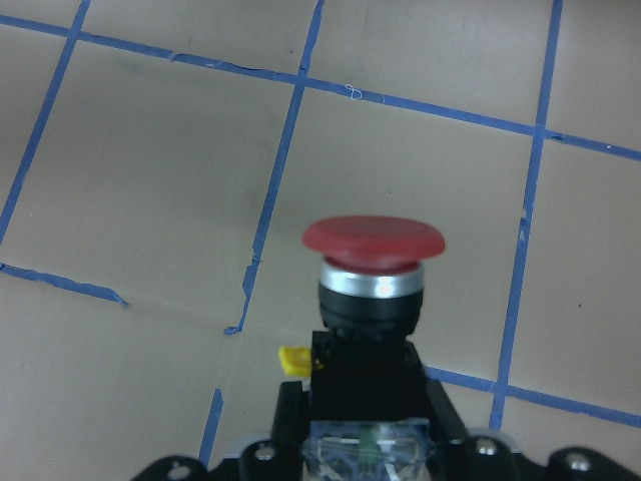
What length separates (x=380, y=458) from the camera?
0.128 m

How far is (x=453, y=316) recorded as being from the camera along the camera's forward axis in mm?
413

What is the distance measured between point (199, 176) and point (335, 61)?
0.542 ft

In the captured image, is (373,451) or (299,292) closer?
(373,451)

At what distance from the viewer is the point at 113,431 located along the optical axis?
0.395 meters

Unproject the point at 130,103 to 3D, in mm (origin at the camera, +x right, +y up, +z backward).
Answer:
(-181, 126, -428)

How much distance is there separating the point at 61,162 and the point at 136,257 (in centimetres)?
11.1

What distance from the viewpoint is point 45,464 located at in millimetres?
391

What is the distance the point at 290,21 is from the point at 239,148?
0.438ft

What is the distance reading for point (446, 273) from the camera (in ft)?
1.374

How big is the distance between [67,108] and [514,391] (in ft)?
1.551

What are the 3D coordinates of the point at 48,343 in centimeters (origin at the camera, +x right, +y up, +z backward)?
(-24.2, -8.8, -40.3)

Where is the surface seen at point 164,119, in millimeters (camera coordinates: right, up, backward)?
(-150, 111, -427)

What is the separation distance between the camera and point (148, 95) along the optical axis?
1.408 ft

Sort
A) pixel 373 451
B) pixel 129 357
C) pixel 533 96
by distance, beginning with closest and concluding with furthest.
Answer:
pixel 373 451
pixel 129 357
pixel 533 96

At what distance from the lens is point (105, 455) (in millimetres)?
393

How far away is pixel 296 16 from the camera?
0.446 m

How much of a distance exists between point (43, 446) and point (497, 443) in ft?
1.364

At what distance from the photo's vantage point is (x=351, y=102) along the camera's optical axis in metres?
0.434

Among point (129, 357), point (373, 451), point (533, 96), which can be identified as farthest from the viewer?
point (533, 96)

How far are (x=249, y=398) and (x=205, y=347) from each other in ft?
0.190

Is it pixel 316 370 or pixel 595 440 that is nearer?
pixel 316 370
